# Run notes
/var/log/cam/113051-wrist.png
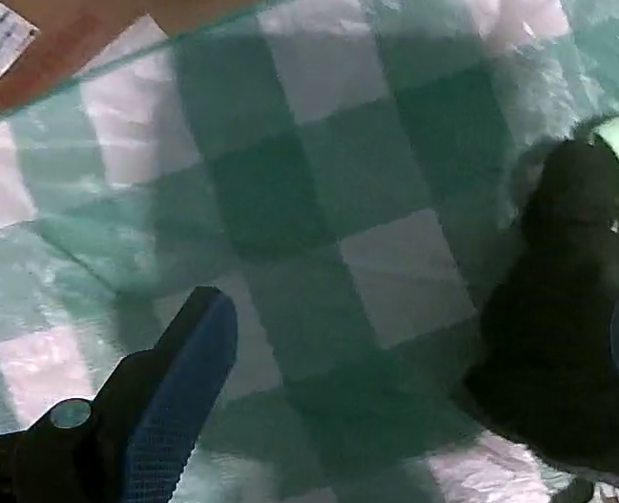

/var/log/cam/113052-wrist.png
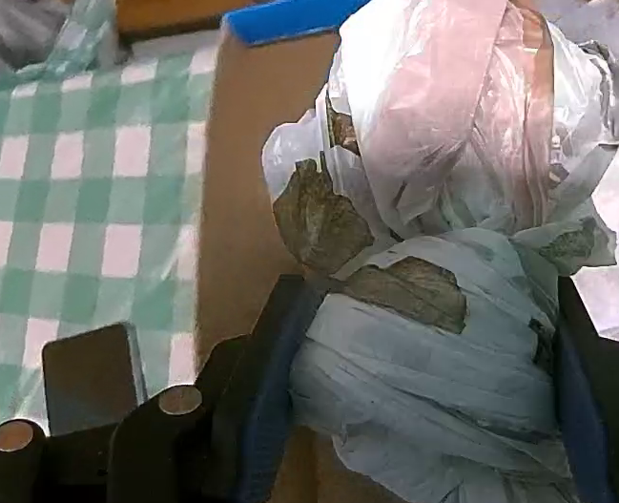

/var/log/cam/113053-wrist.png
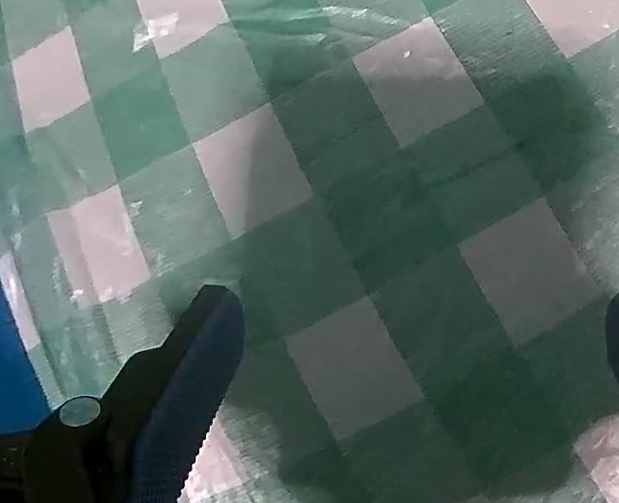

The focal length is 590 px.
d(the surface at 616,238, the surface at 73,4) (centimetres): 21.2
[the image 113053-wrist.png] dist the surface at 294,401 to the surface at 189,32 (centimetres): 12.7
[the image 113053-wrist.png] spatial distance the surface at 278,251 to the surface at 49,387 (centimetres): 10.1
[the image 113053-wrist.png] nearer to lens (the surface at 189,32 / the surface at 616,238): surface at 616,238
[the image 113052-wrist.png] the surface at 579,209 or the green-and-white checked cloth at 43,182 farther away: green-and-white checked cloth at 43,182
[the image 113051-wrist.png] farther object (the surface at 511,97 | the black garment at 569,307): surface at 511,97
